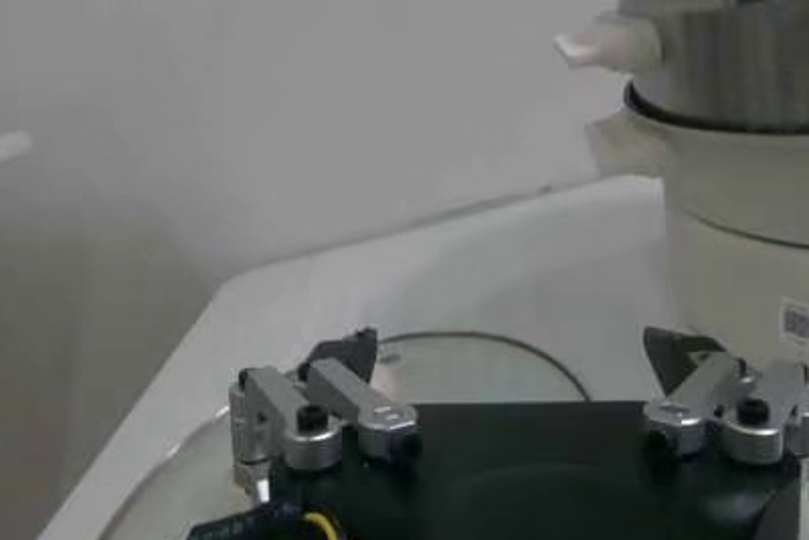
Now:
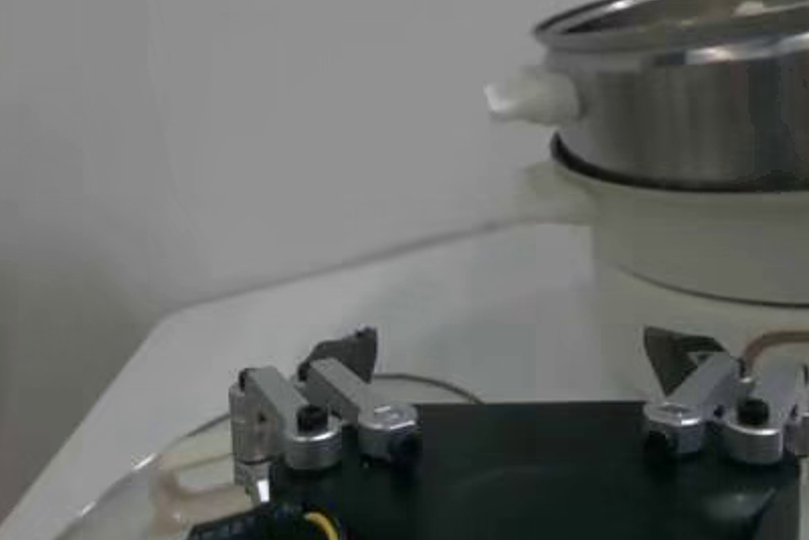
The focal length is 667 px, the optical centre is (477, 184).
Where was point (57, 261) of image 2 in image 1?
[131, 228]
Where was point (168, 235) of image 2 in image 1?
[235, 202]
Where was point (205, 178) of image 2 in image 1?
[268, 145]
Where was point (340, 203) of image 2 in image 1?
[401, 167]
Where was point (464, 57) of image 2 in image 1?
[522, 17]
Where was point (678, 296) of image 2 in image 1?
[761, 247]
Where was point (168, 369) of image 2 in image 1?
[240, 329]
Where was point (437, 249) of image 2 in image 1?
[498, 213]
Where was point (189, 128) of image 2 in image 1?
[251, 95]
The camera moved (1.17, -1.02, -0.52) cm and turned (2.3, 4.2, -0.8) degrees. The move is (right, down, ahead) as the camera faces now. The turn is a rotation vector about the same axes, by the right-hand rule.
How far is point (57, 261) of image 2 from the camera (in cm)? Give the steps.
Match in image 1: (131, 228)
Lens distortion: small
Corrected for the turn = (131, 228) rotated by (-2.3, -4.2, 0.8) degrees = (64, 252)
Parallax in y = 252 - 261 = -9 px, too small to triangulate
Depth by eye ≈ 69.1 cm
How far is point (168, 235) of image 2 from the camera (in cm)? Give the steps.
Match in image 1: (235, 202)
Lens distortion: small
Corrected for the turn = (235, 202) rotated by (-2.3, -4.2, 0.8) degrees = (177, 226)
Parallax in x = 177 - 168 = 9 px, too small to triangulate
Depth by eye ≈ 69.1 cm
